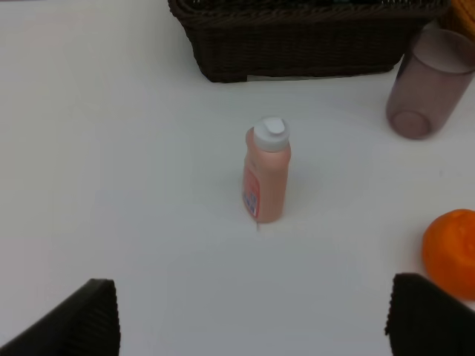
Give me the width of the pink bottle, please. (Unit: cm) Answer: 3.8 centimeters.
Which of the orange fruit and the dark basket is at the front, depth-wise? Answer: The orange fruit.
